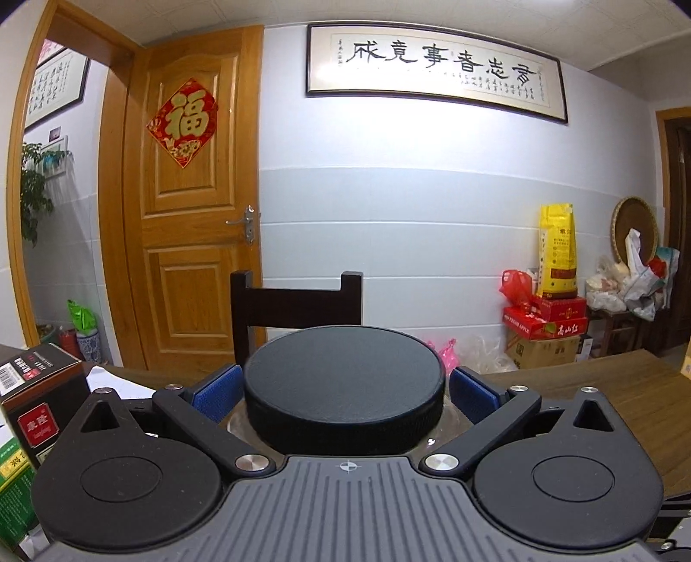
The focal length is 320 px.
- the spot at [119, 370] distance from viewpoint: 17 inches
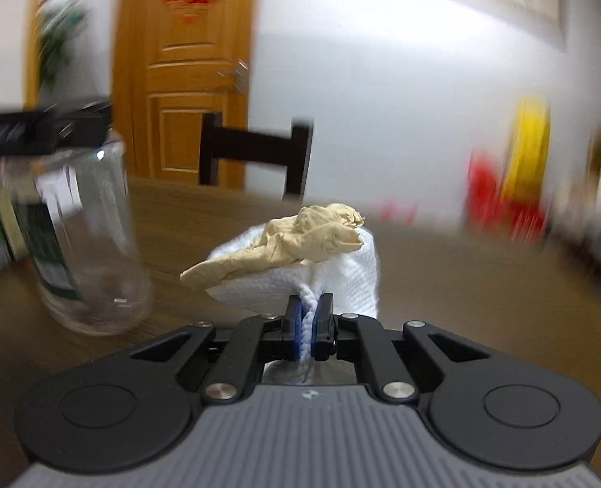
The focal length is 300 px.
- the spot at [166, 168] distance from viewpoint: 73 inches
